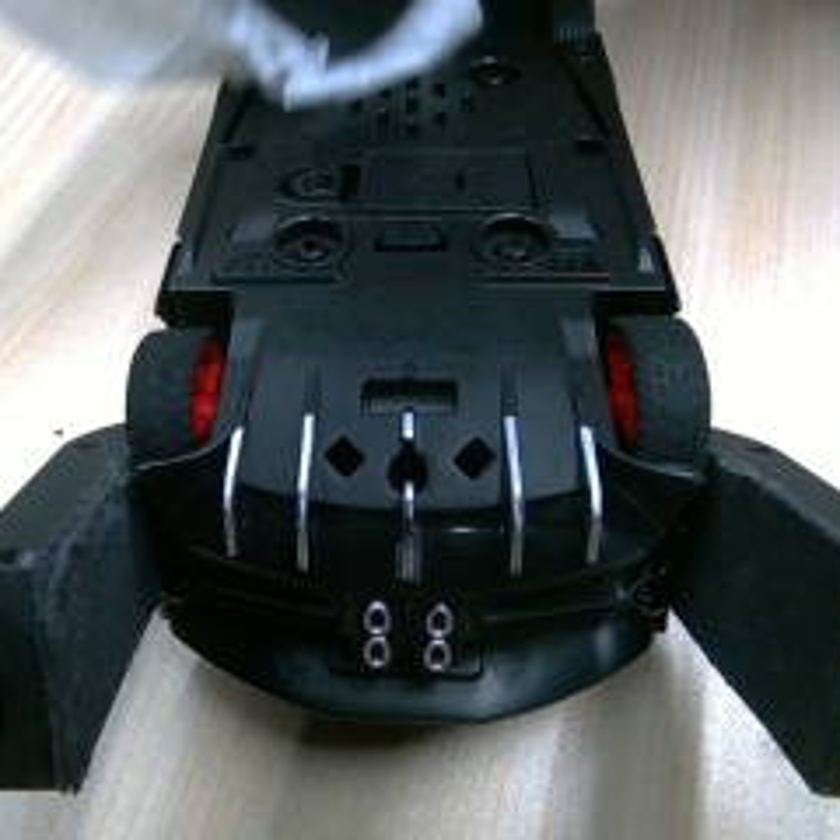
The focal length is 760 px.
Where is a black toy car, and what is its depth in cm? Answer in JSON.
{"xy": [418, 390], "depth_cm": 8.1}
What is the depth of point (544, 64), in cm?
12.6
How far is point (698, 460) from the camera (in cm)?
7.9
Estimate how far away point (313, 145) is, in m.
0.109
